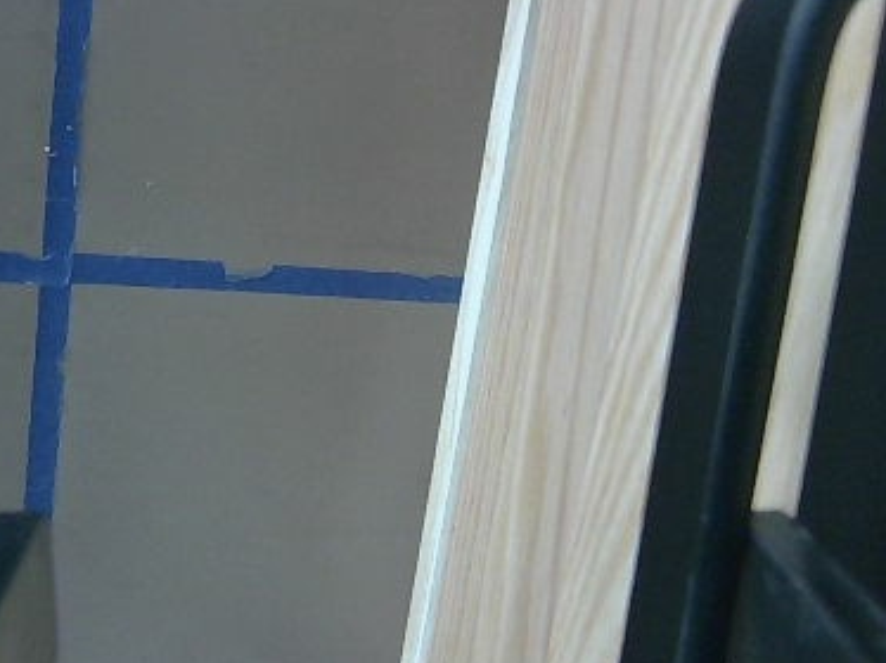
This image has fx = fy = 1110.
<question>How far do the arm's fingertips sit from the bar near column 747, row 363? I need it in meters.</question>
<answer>0.056</answer>
